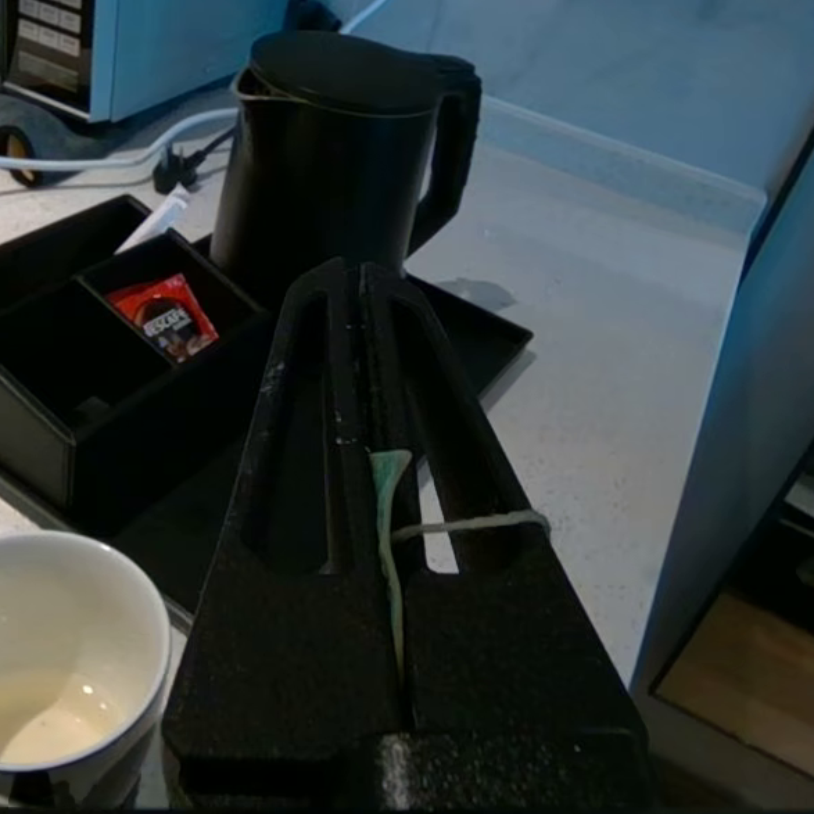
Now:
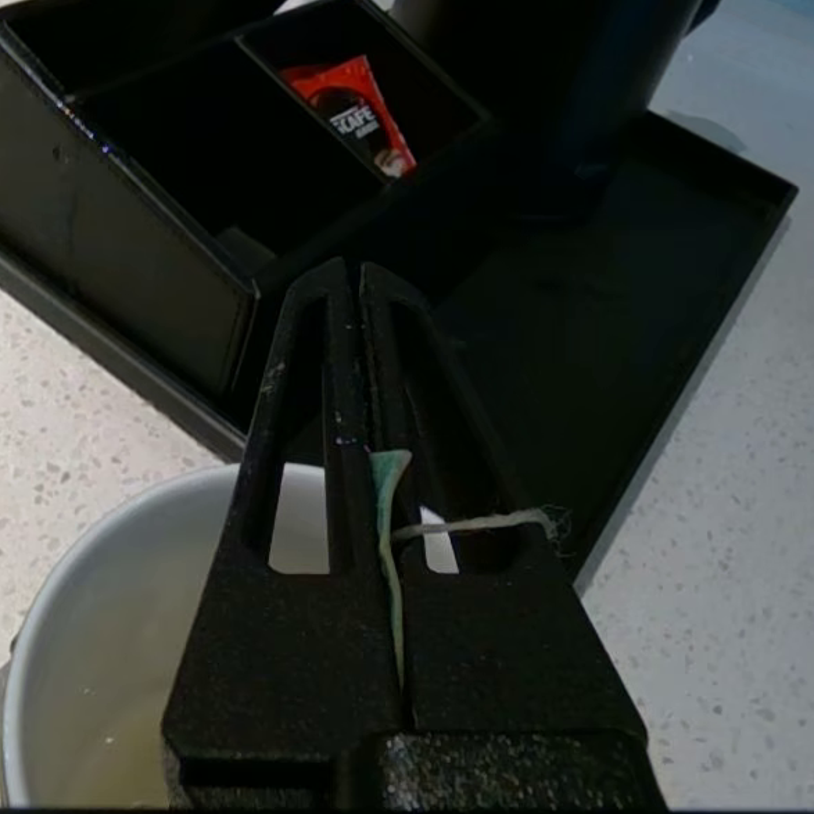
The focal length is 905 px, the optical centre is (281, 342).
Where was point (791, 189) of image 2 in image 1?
[527, 334]
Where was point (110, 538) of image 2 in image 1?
out of view
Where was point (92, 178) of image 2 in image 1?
out of view
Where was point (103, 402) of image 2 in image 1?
out of view
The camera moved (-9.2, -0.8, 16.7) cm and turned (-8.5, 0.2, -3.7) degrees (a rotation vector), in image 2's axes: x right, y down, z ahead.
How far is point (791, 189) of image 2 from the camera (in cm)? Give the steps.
Match in image 1: (527, 334)
Lens distortion: small
With the camera's turn undone = (527, 334) rotated by (8.5, -0.2, 3.7) degrees = (531, 215)
Parallax in x = 531 − 791 = -260 px
Pixels from centre = 531 − 281 = 250 px
Depth = (focal length × move right − pixels from centre × move ahead) ÷ parallax = (905 × (-9.2) − 250 × 16.7) ÷ (-260) = (-8326 − 4175) ÷ (-260) = -12501 ÷ (-260) = 48.1 cm
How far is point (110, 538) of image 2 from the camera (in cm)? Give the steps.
Match in image 1: out of view, so can't triangulate
Depth by eye ≈ 15.3 cm
